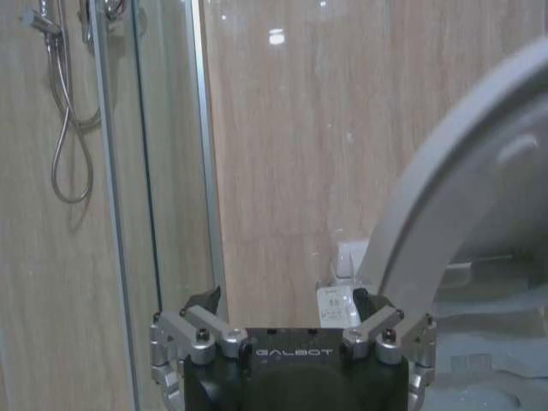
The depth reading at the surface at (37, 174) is 99.3 centimeters.
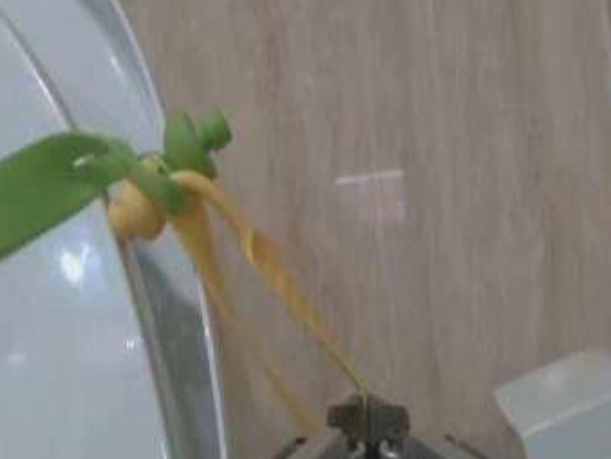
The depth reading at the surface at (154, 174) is 19.2 centimeters.
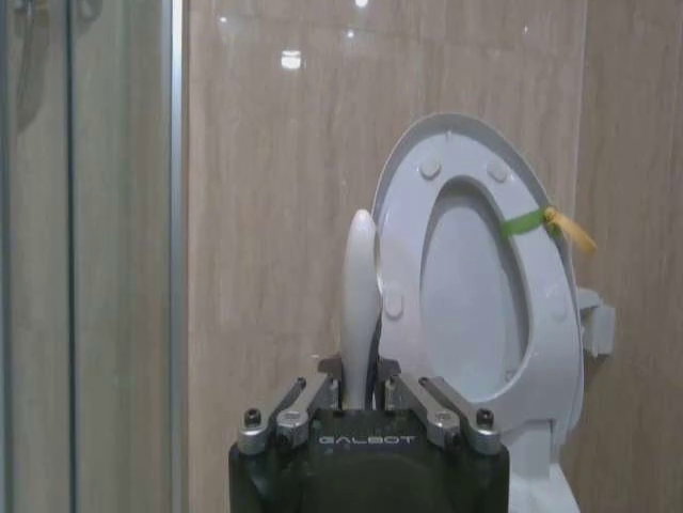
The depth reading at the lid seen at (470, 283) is 65.8 centimeters.
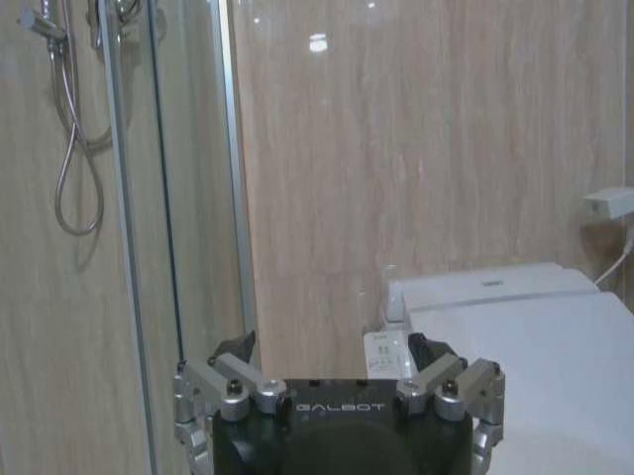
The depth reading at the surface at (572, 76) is 85.8 centimeters.
